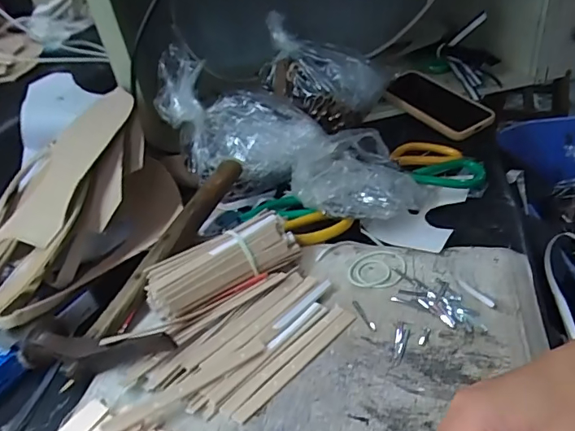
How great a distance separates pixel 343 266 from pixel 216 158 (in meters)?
0.192

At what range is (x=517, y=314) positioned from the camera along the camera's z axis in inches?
13.27

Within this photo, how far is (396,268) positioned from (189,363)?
0.174 m

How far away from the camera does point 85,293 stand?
432mm

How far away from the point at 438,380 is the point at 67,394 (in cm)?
27.2

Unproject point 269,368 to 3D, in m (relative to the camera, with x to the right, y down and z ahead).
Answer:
(-0.012, 0.105, 0.332)

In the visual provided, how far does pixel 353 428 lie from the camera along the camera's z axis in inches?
11.47

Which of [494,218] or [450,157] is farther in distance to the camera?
[450,157]

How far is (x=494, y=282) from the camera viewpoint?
36.3cm

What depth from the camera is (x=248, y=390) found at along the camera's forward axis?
0.323 m

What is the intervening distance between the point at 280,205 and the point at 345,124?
0.163 meters

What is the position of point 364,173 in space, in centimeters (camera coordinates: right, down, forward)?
(7.5, -4.0, 45.6)

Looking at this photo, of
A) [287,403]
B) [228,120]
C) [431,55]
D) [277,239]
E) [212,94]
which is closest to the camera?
[287,403]

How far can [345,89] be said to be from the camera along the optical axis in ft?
1.933

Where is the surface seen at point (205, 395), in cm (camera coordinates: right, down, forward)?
(-5.3, 11.7, 31.9)

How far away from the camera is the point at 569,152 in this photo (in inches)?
25.60

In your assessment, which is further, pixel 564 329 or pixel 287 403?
pixel 564 329

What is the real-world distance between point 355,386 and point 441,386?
56 millimetres

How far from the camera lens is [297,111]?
1.762 ft

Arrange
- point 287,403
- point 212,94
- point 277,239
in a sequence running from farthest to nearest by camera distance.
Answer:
1. point 212,94
2. point 277,239
3. point 287,403

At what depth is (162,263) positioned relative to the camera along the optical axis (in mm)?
389

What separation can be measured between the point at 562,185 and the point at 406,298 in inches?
18.62

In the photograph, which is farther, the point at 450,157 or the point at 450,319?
the point at 450,157
